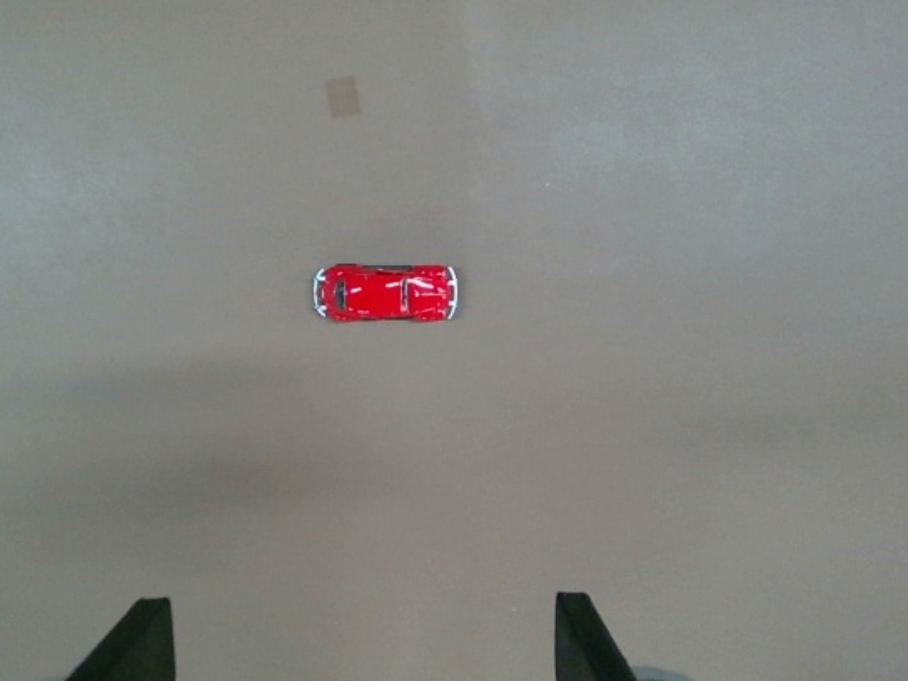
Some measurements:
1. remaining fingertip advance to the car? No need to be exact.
Something like 369 millimeters.
